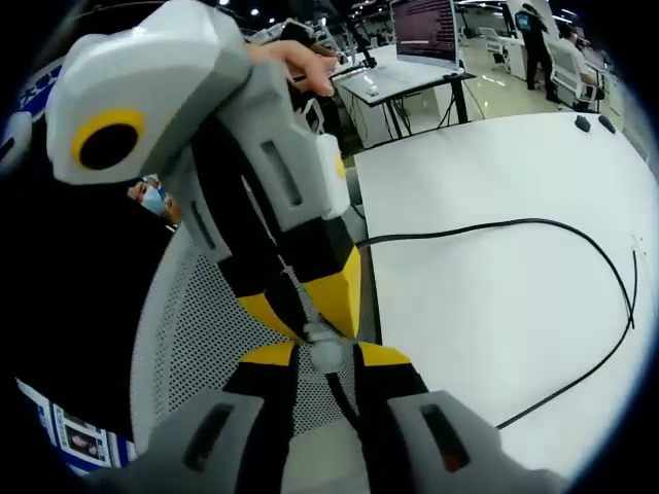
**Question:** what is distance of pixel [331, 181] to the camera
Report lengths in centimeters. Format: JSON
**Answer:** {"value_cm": 7.2}

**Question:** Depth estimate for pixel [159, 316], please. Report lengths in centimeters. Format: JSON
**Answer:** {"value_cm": 13.6}

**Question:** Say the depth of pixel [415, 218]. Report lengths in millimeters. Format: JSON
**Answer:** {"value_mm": 329}

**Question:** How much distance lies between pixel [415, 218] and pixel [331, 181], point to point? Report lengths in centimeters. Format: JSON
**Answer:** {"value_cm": 29.3}

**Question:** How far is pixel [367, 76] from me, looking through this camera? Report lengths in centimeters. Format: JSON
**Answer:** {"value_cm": 47.4}

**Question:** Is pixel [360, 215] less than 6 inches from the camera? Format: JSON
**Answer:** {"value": false}

